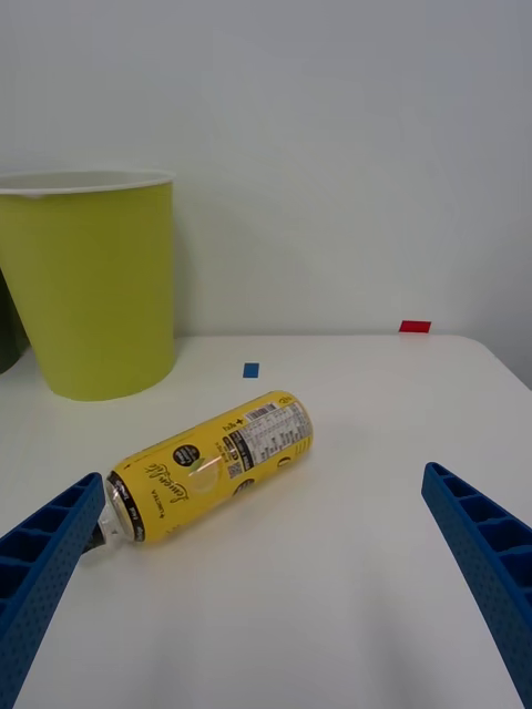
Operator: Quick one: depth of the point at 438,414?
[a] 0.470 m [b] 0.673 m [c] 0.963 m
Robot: [a]
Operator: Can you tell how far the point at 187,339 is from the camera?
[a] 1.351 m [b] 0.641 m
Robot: [b]
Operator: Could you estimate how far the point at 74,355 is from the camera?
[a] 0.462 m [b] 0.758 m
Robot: [a]
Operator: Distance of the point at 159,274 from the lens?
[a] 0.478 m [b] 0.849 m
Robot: [a]
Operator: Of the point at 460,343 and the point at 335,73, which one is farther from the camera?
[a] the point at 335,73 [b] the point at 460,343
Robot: [b]
